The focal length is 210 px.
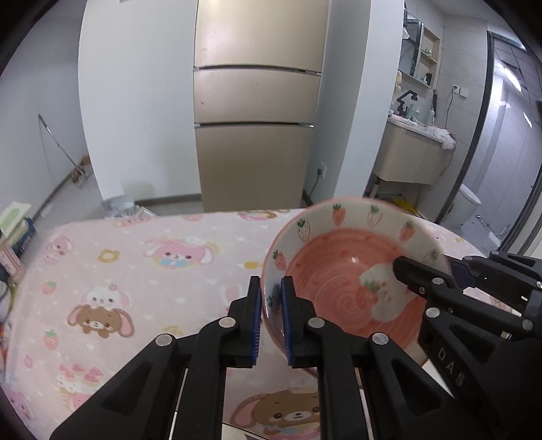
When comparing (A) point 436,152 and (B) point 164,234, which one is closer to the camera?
(B) point 164,234

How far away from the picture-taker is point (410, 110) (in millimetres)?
1249

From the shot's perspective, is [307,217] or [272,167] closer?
[307,217]

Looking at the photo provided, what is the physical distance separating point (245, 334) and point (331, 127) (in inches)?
51.54

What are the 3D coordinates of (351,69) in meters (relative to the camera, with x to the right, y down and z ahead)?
(0.431, -0.857, 0.813)

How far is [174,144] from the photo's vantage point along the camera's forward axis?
1.22 meters

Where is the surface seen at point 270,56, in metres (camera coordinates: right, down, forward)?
(-0.003, -0.665, 0.597)

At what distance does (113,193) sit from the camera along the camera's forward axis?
1.31 meters

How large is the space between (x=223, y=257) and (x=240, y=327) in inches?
6.45

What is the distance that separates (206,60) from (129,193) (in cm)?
124.9

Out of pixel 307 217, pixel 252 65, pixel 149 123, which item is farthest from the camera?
pixel 149 123

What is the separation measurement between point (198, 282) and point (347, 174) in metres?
1.15

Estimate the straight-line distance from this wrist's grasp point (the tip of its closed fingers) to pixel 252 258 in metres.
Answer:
0.11

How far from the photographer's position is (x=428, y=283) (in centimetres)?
8.8

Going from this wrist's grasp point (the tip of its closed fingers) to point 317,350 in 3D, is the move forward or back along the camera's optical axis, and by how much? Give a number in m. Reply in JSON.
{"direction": "back", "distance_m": 0.066}

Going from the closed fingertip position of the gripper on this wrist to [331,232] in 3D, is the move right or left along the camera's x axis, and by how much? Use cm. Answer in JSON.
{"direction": "right", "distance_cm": 4.2}

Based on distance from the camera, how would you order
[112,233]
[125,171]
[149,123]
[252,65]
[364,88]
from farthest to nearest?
[125,171] → [149,123] → [364,88] → [252,65] → [112,233]

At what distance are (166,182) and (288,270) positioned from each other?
1.55 m

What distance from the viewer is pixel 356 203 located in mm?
131

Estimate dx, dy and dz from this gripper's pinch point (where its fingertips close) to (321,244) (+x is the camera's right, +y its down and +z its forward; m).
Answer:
(0.036, -0.023, 0.010)

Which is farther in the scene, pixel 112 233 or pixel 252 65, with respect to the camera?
pixel 252 65

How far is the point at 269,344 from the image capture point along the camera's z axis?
0.16m

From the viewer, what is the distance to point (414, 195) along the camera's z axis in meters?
1.77

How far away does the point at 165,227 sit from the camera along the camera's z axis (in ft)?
0.86

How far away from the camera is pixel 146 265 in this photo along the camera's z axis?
20.9 centimetres

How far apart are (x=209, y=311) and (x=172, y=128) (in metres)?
1.34

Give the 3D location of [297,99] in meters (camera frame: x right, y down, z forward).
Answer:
(0.113, -0.539, 0.746)
